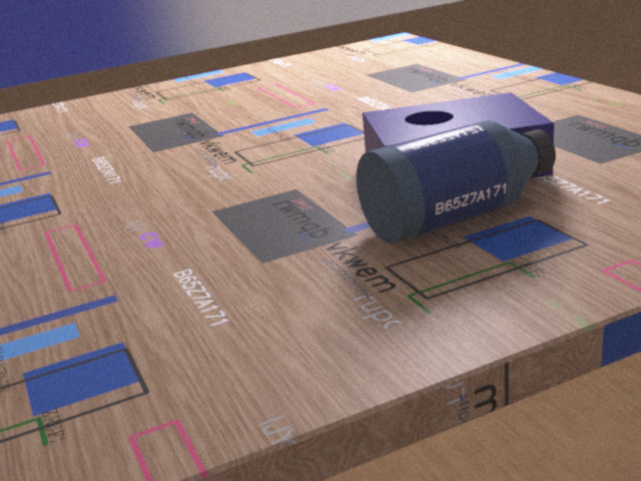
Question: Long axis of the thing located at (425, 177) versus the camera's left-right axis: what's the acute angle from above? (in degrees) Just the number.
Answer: 26

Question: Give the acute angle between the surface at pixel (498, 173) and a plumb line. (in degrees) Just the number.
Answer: 13

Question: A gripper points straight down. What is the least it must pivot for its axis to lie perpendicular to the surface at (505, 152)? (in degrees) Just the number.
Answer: 55

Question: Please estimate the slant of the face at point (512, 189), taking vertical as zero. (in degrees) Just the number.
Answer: 15

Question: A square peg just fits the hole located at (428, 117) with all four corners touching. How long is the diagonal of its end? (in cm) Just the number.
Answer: 3.8

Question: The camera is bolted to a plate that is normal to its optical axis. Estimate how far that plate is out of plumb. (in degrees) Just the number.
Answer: 25

